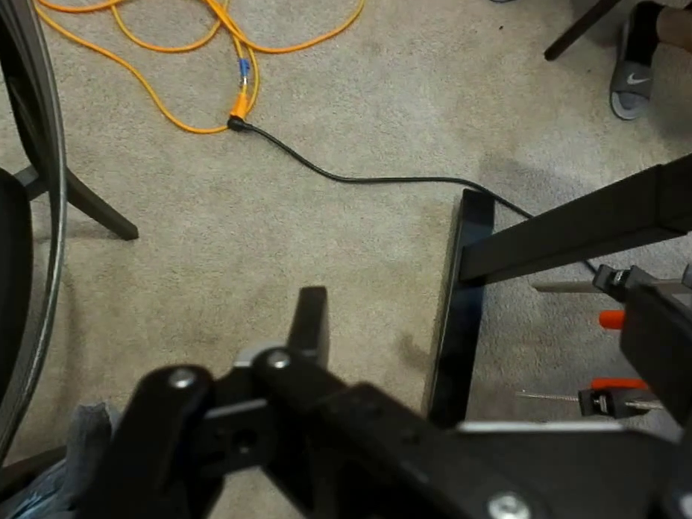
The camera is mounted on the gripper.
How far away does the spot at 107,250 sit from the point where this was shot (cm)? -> 109 cm
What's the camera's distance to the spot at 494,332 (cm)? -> 124 cm
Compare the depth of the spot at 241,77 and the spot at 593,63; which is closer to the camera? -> the spot at 241,77
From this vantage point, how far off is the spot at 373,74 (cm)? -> 127 cm
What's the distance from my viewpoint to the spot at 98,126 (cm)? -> 111 cm
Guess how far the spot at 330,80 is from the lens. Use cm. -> 124 cm
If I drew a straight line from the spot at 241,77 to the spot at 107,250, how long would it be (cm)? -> 45 cm
